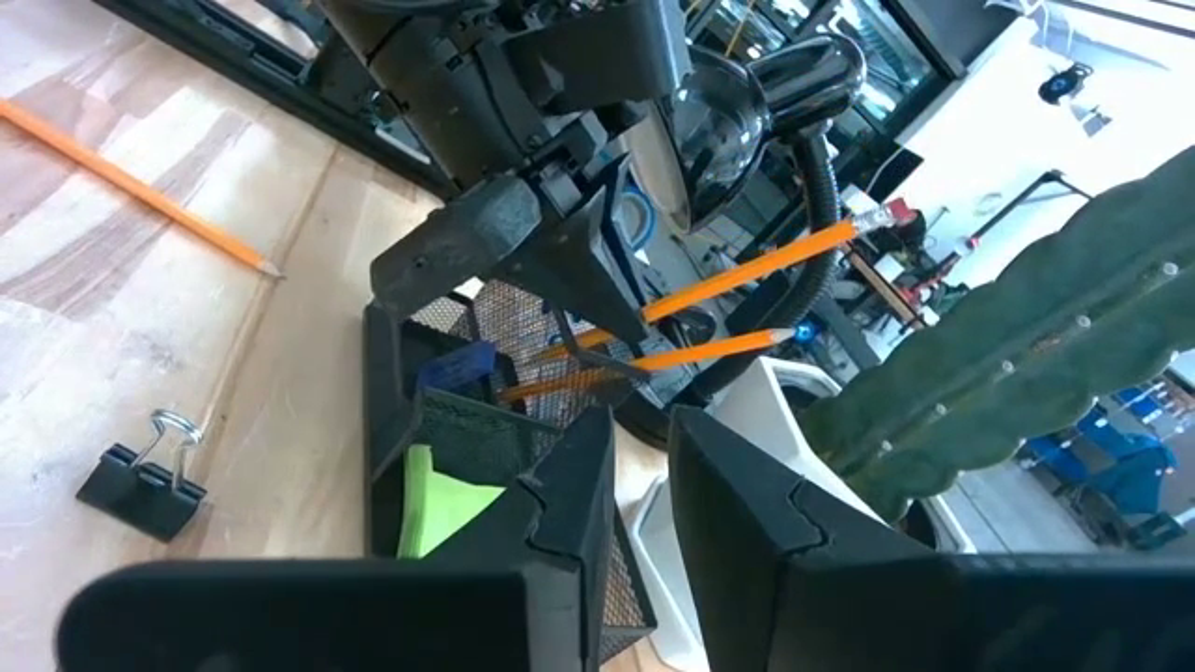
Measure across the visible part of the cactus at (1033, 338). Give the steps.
True span ≈ 6.4 cm
Edge pixels: (992, 283), (1086, 410)
Span in pixels = √((1086 - 992)² + (410 - 283)²) = 158 px
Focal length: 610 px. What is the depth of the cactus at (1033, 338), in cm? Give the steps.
Distance from the camera = focal length · true span / span in pixels = 610 · 6.4 / 158 = 24.7 cm
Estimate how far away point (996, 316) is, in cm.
26.5
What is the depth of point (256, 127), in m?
0.423
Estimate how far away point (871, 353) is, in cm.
324.8
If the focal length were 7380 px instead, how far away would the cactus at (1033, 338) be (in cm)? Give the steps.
Distance from the camera = focal length · true span / span in pixels = 7380 · 6.4 / 158 = 298.9 cm
